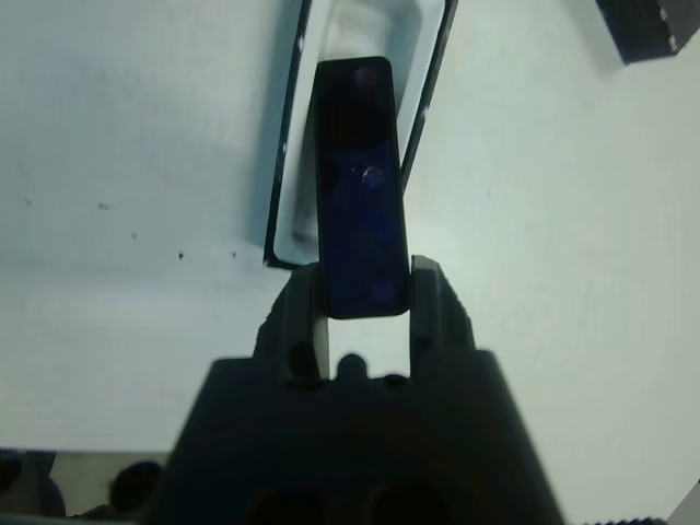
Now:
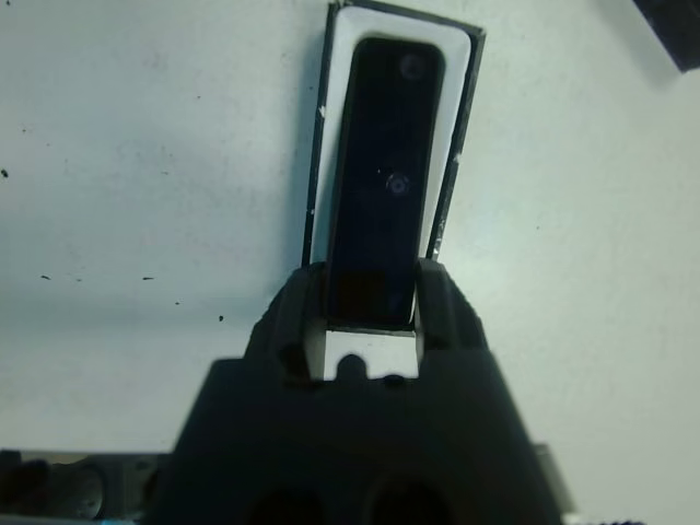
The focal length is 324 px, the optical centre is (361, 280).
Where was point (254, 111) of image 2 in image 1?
[226, 41]
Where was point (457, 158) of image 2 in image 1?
[425, 112]
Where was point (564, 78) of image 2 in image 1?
[523, 54]
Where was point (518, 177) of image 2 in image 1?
[475, 144]
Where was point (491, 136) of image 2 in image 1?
[454, 100]
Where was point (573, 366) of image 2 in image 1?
[508, 325]
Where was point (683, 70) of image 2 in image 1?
[626, 63]
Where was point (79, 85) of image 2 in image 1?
out of view
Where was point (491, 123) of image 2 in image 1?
[455, 87]
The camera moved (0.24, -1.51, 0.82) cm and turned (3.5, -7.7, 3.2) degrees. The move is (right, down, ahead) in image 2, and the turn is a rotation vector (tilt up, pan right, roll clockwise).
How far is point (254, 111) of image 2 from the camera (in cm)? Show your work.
Same point in image 1: (226, 41)
Lens distortion: small
With the camera's turn undone = (226, 41) rotated by (-3.5, 7.7, -3.2) degrees = (268, 86)
Shift in y = 86 − 111 = -25 px
Pixels from centre = 86 − 280 = -194 px
Depth = (focal length × move down − pixels from centre × move ahead) ÷ shift = (324 × (-1.51) − (-194) × 0.82) ÷ (-25) = (-489.24 − (-159.08)) ÷ (-25) = -330.16 ÷ (-25) = 13.2 cm
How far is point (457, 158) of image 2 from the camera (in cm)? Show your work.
Same point in image 1: (425, 112)
Lens distortion: small
With the camera's turn undone = (425, 112) rotated by (-3.5, 7.7, -3.2) degrees = (460, 127)
Shift in y = 127 − 158 = -31 px
Pixels from centre = 127 − 280 = -153 px
Depth = (focal length × move down − pixels from centre × move ahead) ÷ shift = (324 × (-1.51) − (-153) × 0.82) ÷ (-31) = (-489.24 − (-125.46)) ÷ (-31) = -363.78 ÷ (-31) = 11.7 cm
